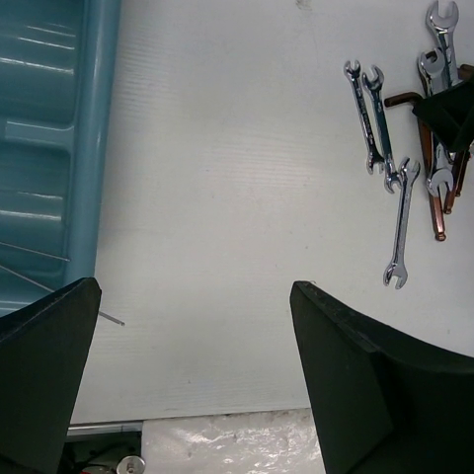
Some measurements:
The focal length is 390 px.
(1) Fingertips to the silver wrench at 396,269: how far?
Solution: Around 37.2 cm to the silver wrench at 396,269.
